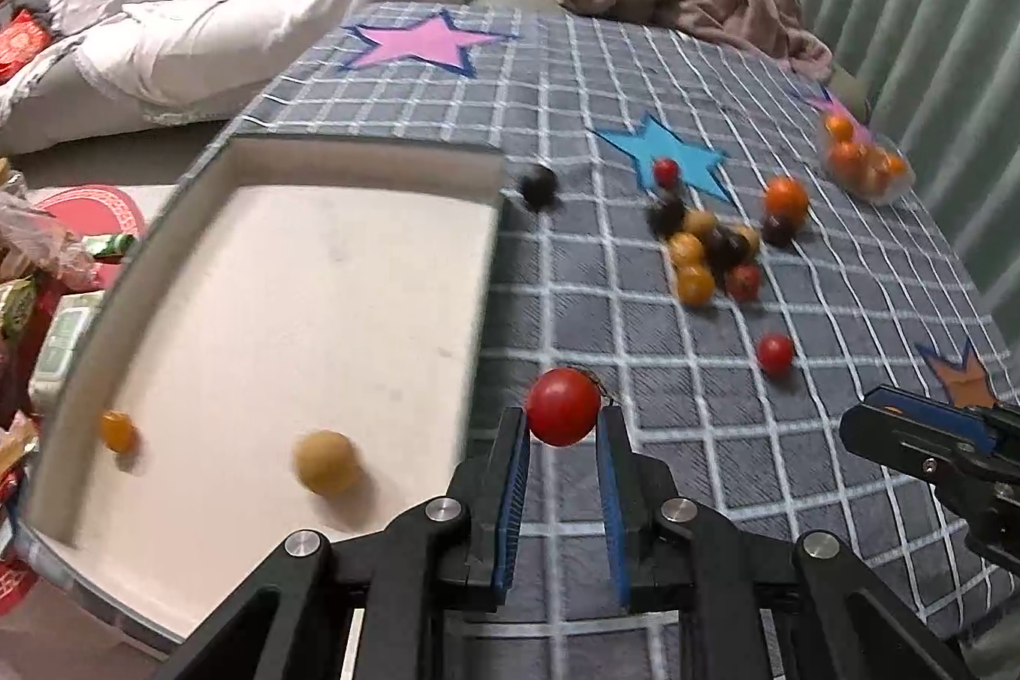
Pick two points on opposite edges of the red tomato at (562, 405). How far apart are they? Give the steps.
True size ≈ 2.2 cm
Edges: (545, 443), (579, 370)
Size in pixels = √((579 - 545)² + (443 - 370)²) = 81 px
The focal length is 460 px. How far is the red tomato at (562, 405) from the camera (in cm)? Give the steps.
Depth = focal length · true size / size in pixels = 460 · 2.2 / 81 = 12.5 cm
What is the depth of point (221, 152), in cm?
24.4
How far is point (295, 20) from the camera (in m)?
0.792
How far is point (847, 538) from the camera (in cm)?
18.3
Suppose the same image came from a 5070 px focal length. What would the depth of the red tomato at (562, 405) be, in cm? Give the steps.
Depth = focal length · true size / size in pixels = 5070 · 2.2 / 81 = 137.7 cm
